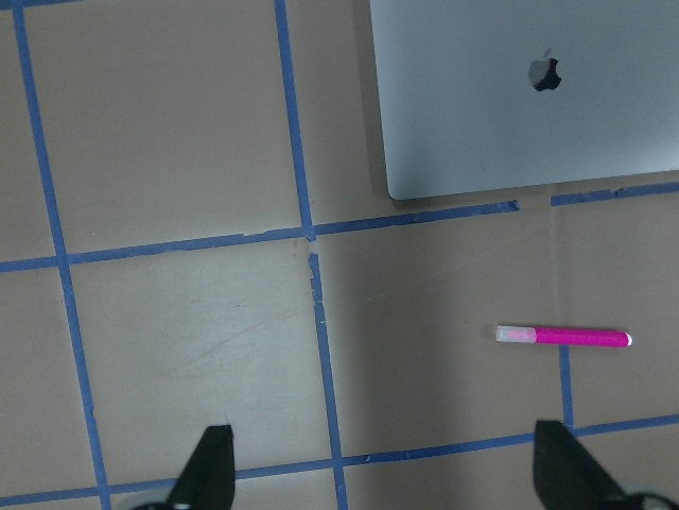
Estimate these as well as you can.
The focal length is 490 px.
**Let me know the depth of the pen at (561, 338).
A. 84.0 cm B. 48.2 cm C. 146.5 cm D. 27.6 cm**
B

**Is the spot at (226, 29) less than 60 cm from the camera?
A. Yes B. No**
A

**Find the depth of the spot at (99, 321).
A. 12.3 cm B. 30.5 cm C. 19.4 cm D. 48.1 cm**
D

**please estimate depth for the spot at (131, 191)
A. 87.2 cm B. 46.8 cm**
B

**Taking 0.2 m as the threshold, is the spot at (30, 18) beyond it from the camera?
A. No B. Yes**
B

